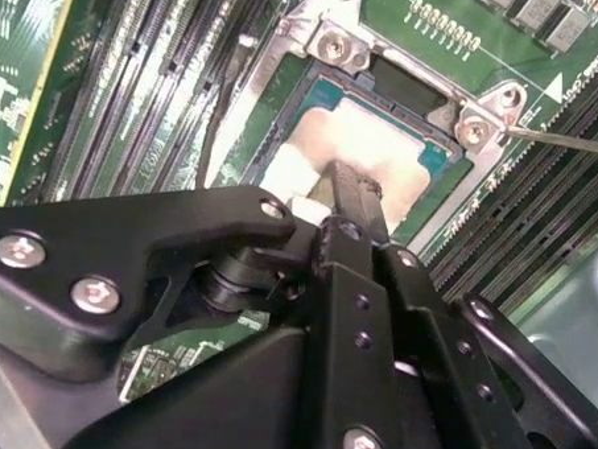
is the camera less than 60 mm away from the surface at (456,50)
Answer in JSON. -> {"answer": false}
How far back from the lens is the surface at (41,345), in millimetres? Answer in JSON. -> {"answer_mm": 64}
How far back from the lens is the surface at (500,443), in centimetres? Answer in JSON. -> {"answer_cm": 7.4}
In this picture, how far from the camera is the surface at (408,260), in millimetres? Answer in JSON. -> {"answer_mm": 129}
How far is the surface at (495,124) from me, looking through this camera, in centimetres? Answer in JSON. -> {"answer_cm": 14.7}
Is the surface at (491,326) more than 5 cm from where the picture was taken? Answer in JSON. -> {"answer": true}
